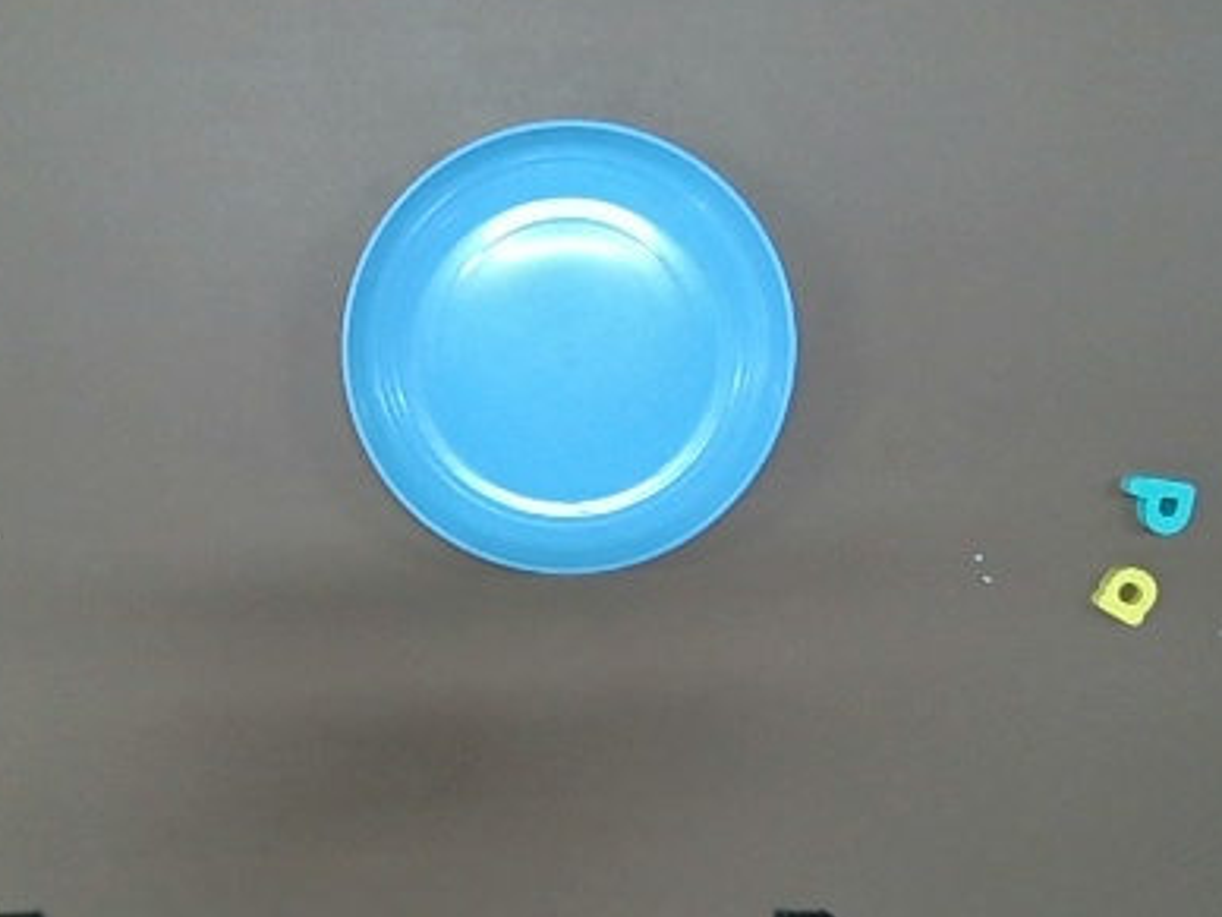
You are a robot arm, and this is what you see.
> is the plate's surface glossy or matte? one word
glossy
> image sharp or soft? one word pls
soft
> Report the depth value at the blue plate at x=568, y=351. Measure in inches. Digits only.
21.7
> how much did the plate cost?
can't tell from a photo
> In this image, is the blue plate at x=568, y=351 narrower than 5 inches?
no
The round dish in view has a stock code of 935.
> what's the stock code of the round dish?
The round dish's stock code is 935.
